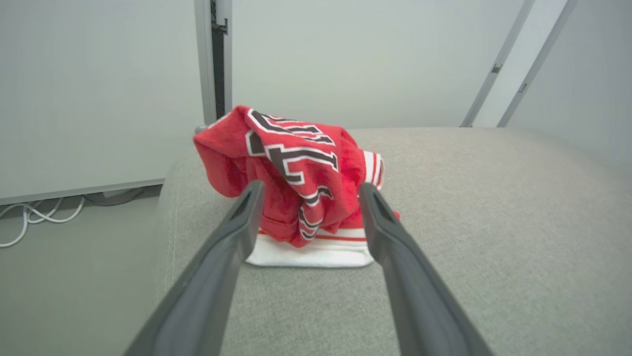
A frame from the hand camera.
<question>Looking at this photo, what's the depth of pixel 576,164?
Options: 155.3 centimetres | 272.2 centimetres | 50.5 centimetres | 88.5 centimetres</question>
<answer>50.5 centimetres</answer>
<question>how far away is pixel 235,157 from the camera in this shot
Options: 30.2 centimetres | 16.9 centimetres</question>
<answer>16.9 centimetres</answer>
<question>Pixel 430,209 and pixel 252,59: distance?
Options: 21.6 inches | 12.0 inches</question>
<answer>21.6 inches</answer>
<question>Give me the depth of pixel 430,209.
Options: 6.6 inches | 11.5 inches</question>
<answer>11.5 inches</answer>
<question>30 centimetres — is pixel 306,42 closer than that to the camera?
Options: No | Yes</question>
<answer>No</answer>
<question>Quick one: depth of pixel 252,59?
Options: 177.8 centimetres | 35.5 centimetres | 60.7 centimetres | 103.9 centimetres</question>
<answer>60.7 centimetres</answer>
